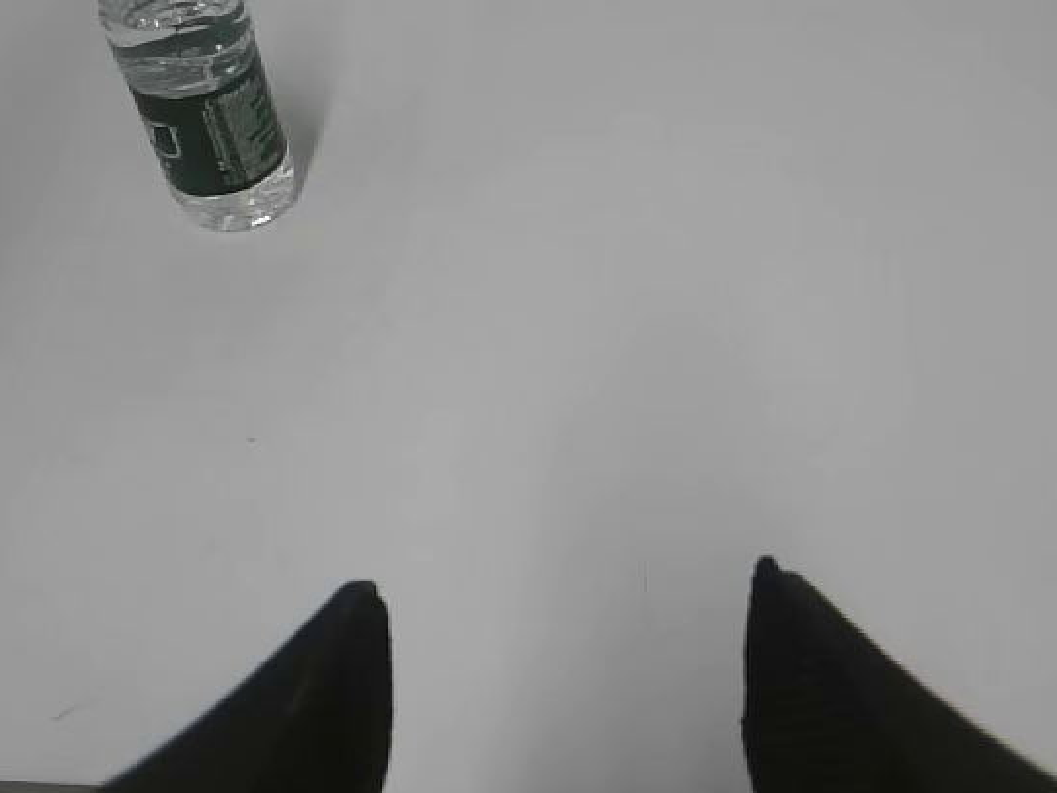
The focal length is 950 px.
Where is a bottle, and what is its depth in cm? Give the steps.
Position in the image: (186, 53)
Edge pixels: (147, 125), (265, 80)
Span in the image = sqrt((265 - 147)^2 + (125 - 80)^2) = 126 px
Actual span: about 5.3 cm
Distance from the camera = focal length * actual span / span in the image = 950 * 5.3 / 126 = 40.0 cm
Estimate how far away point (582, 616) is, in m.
0.350
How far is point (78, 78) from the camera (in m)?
0.539
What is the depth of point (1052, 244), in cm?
45.9
